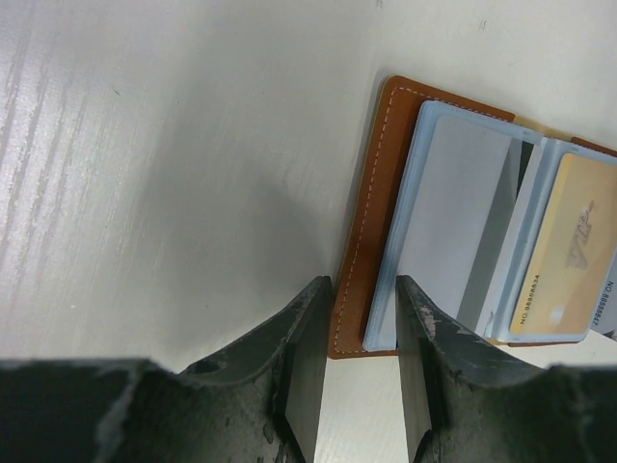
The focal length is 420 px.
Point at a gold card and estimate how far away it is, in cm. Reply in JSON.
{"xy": [595, 183], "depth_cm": 18.4}
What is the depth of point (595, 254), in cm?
19.8
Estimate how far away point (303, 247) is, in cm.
13.5
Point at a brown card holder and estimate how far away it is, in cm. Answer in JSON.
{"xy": [402, 95], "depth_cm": 13.5}
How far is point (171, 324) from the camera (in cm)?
12.3
